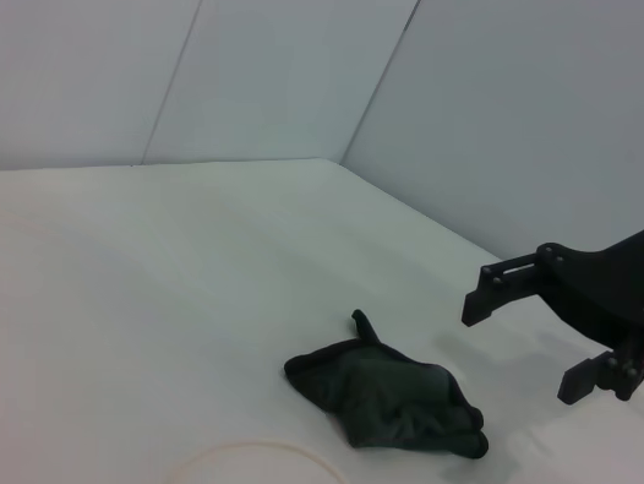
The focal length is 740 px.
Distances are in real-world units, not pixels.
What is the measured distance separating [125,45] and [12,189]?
13.5 centimetres

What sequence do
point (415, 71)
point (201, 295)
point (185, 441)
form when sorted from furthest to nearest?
point (415, 71), point (201, 295), point (185, 441)

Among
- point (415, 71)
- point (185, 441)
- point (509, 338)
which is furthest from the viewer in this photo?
point (415, 71)

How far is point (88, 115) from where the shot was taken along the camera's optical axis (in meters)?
0.55

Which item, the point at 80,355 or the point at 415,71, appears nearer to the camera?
the point at 80,355

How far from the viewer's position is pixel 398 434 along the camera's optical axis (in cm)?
40.7

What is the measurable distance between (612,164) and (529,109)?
108 millimetres

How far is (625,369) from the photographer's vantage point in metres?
0.39

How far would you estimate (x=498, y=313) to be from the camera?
70.2 centimetres

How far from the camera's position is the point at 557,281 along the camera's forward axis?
417mm

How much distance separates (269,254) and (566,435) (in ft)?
0.83

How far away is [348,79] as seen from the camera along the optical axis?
870 millimetres

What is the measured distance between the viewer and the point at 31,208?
47.3 cm

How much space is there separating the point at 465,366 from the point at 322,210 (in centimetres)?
24.9

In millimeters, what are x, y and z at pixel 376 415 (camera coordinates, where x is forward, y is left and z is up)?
(404, -29, -94)

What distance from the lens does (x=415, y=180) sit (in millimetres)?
936

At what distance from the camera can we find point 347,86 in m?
0.88

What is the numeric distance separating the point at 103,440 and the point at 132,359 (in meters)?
0.07

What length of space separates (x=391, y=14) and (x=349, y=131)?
0.508 ft

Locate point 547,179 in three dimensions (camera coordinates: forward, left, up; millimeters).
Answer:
(862, -254, 70)

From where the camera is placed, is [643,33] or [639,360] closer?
[639,360]

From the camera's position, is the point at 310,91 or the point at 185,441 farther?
the point at 310,91

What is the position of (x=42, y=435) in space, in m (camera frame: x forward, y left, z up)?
(0.303, 0.115, -0.080)
